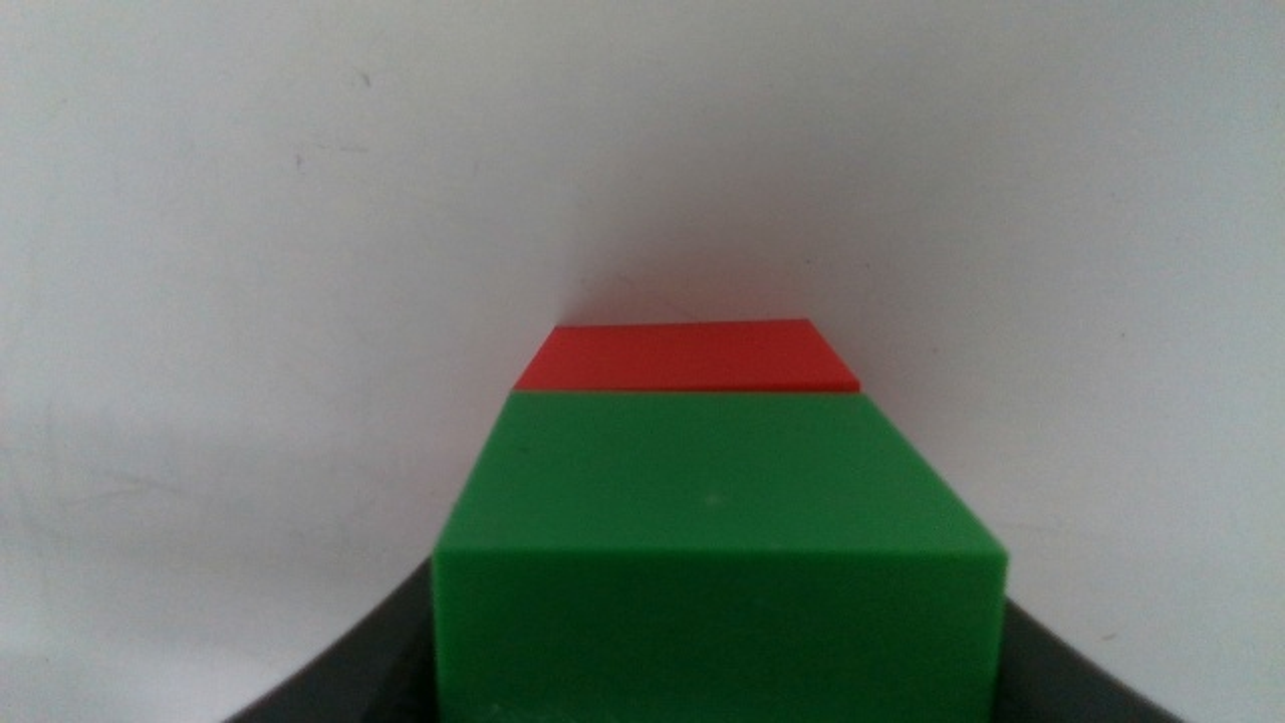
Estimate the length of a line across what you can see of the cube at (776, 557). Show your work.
Actual span ≈ 5.4 cm
Edges: (434, 557), (1004, 557)
Span in pixels = 1004 - 434 = 570 px
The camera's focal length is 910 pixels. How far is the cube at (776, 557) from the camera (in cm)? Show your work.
Distance = focal length × actual span / span in pixels = 910 × 5.4 / 570 = 8.6 cm
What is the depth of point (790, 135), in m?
0.165
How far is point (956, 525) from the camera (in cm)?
9.4
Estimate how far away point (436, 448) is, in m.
0.179
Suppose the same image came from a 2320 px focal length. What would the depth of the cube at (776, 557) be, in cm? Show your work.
Distance = focal length × actual span / span in pixels = 2320 × 5.4 / 570 = 22.0 cm
